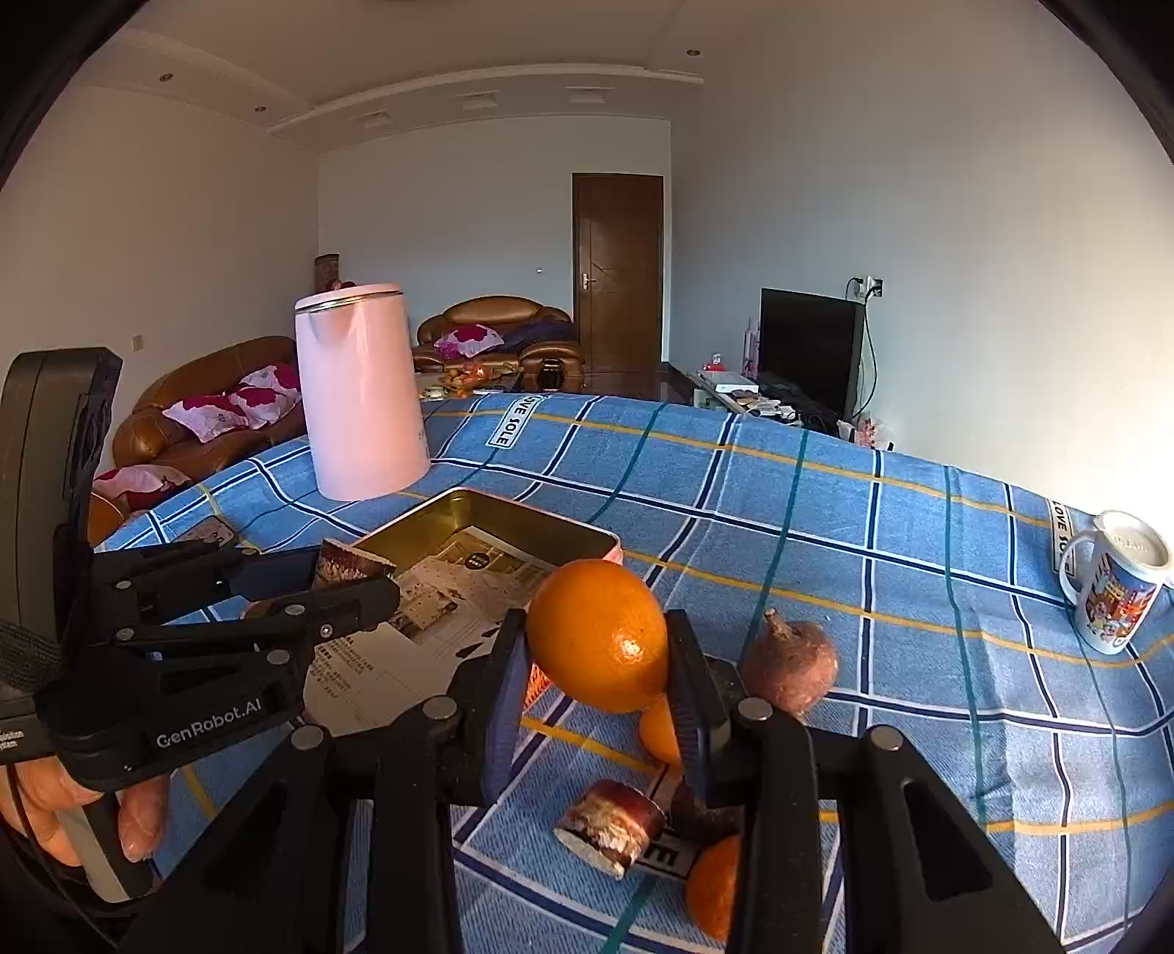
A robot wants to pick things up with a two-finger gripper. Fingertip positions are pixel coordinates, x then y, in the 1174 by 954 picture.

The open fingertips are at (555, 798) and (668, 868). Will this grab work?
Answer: Yes

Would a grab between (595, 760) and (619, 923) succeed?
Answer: Yes

